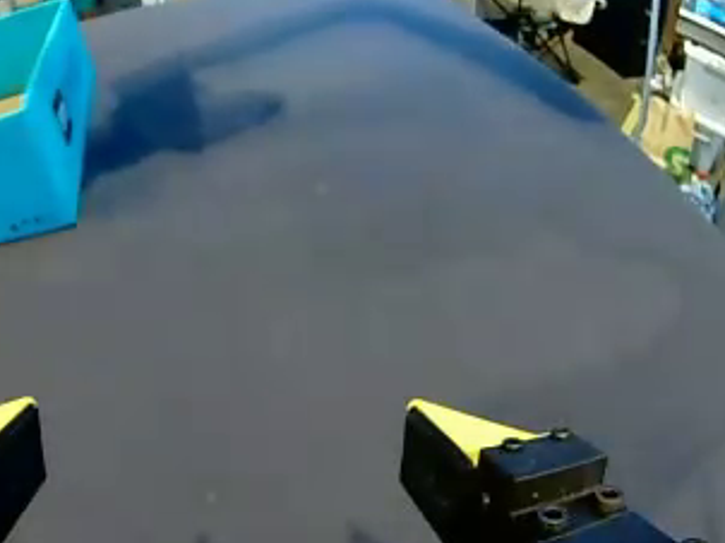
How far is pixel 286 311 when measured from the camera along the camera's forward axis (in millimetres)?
390

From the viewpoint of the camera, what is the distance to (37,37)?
1.891ft

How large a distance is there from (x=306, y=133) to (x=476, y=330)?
0.30m

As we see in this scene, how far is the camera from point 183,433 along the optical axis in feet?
1.04

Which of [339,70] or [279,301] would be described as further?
[339,70]

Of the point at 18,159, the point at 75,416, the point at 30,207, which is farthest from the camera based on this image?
the point at 30,207

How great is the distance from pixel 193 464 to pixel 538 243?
1.106ft

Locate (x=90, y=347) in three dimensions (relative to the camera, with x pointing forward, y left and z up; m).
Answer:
(0.355, 0.210, -0.064)

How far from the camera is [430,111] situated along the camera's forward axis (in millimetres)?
582

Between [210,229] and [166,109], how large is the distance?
240 millimetres

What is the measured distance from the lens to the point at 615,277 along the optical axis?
42.1 cm

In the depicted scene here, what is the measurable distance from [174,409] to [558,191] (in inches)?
16.14

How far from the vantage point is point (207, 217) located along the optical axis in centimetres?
45.5

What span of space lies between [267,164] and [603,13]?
2.52 m

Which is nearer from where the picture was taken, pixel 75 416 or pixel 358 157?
pixel 75 416

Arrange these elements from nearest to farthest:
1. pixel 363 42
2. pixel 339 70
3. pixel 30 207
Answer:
pixel 30 207 < pixel 339 70 < pixel 363 42

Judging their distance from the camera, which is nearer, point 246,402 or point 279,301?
point 246,402

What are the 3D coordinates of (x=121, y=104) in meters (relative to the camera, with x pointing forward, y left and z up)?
(0.594, 0.315, 0.223)

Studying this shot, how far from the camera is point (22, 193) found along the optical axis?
1.282 ft

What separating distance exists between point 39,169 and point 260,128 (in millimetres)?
255

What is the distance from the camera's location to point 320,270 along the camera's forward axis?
419 mm

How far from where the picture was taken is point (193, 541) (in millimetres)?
270

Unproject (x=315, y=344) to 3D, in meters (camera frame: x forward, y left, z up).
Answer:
(0.372, 0.033, -0.054)
